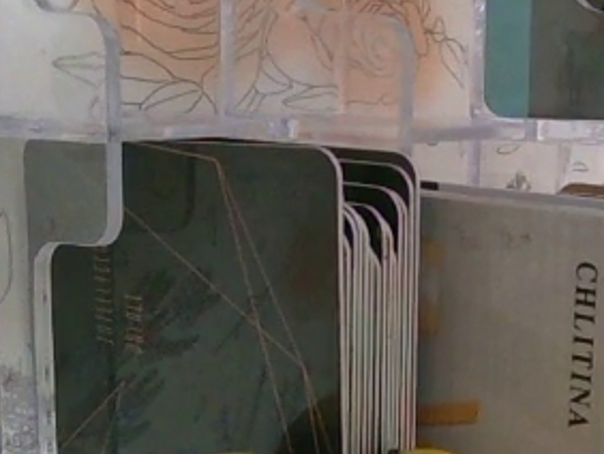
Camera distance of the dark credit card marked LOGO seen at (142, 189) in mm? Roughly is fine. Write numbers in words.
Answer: dark credit card marked LOGO not visible
Please compute the straight-line distance between the surface at (500, 410) and the dark grey-black card seen at (195, 303). Answer in mm. Roughly is fine. Write numbers in words.
Answer: thirty-eight millimetres
The surface at (300, 163): more than 70 millimetres from the lens or not?
Answer: yep
For this image, determine the depth of the surface at (395, 277). Answer in mm. Roughly is fine. Write numbers in words.
Answer: ninety-five millimetres
